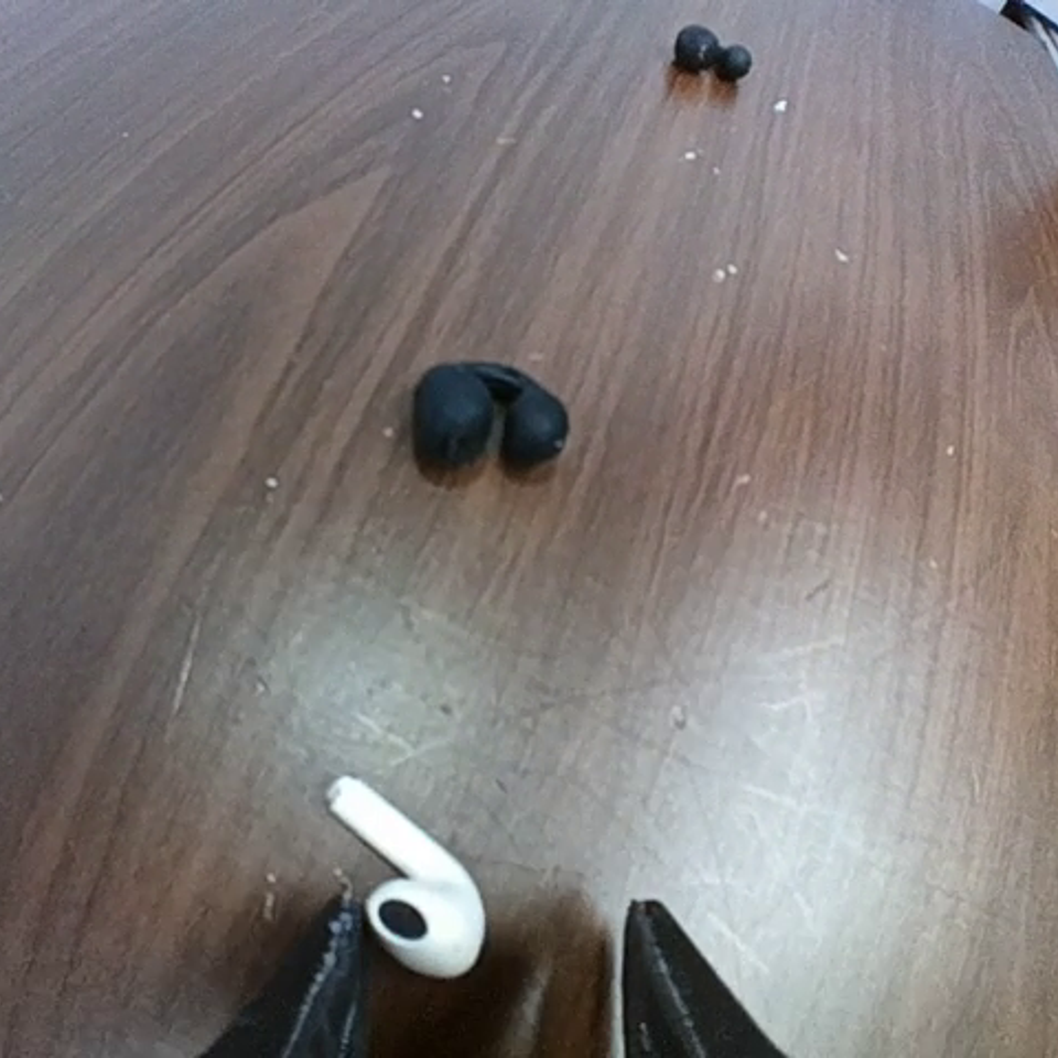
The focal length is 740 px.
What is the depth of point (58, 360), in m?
0.129
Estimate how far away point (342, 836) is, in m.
0.102
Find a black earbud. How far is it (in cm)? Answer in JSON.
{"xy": [452, 406], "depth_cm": 11.9}
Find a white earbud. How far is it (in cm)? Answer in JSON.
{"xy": [428, 913], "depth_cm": 9.5}
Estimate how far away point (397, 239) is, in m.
0.152
